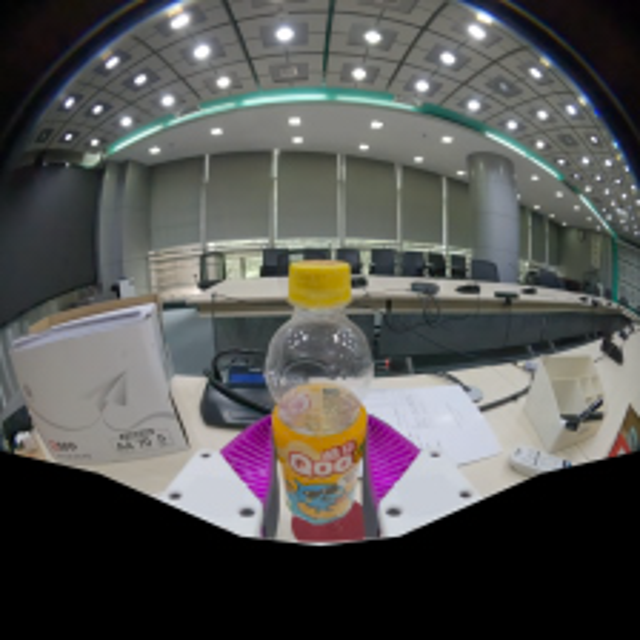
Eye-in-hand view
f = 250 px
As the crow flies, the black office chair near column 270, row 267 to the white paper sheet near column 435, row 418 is 4.18 m.
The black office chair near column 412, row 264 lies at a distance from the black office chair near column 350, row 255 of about 1.36 m.
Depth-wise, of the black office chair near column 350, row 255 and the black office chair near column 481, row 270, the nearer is the black office chair near column 481, row 270.
